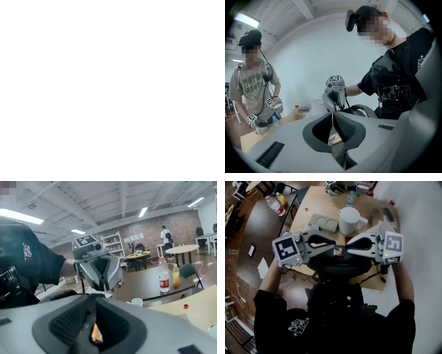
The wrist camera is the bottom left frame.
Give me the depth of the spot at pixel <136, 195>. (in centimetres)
About 280.1 cm

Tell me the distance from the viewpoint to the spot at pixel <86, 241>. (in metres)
About 0.261 m

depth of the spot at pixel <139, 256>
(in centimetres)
About 321.6 cm

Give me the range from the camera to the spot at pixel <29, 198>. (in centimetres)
About 119.5 cm

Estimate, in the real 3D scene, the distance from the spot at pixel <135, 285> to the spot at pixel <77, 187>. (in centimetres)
About 262.7 cm

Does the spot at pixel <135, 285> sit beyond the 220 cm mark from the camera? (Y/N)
N

